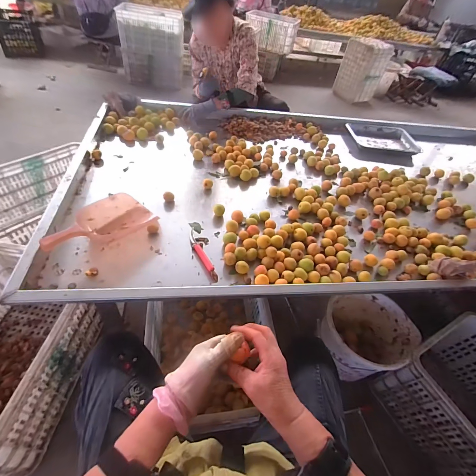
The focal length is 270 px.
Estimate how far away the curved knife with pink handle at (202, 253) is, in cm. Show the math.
Edge pixels: (190, 227), (216, 282)
Actual size ≈ 17.0 cm
Apparent size = √((216 − 190)² + (282 − 227)²) = 61 px
Depth = focal length × actual size ÷ apparent size = 270 × 17.0 ÷ 61 = 75.2 cm
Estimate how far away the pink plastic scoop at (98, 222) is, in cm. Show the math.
Edge pixels: (41, 249), (142, 205)
Actual size ≈ 31.4 cm
Apparent size = √((142 − 41)² + (249 − 205)²) = 110 px
Depth = focal length × actual size ÷ apparent size = 270 × 31.4 ÷ 110 = 77.1 cm
